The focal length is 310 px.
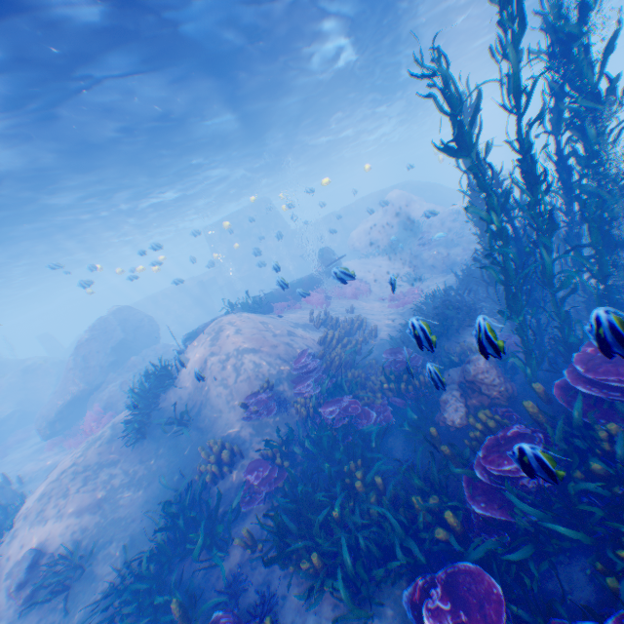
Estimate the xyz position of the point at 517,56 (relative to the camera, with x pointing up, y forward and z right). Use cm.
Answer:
(422, 515, 339)

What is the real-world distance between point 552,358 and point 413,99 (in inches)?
1139

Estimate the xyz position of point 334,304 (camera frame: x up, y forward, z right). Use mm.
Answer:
(412, 17562, 1290)

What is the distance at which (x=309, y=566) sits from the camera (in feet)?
18.5

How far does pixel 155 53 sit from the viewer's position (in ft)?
32.9

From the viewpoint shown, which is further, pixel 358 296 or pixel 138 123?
pixel 358 296

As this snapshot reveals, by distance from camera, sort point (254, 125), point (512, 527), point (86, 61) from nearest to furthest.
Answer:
point (512, 527)
point (86, 61)
point (254, 125)

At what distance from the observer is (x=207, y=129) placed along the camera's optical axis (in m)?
16.8

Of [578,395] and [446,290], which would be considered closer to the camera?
[578,395]

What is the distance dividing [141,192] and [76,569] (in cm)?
2211

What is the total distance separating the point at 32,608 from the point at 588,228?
48.3 ft

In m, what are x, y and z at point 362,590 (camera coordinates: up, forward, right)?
(-4.45, 4.98, 0.80)

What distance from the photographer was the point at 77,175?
631 inches

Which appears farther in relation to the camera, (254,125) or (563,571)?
(254,125)

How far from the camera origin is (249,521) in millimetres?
7461

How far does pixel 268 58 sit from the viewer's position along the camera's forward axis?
1286cm

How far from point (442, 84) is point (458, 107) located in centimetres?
51

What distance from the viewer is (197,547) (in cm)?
648

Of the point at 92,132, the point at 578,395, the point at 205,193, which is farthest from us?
the point at 205,193

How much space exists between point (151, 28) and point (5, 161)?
851 centimetres

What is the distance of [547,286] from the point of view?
21.5 feet

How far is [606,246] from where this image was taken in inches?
259

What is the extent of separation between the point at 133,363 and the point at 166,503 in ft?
48.3
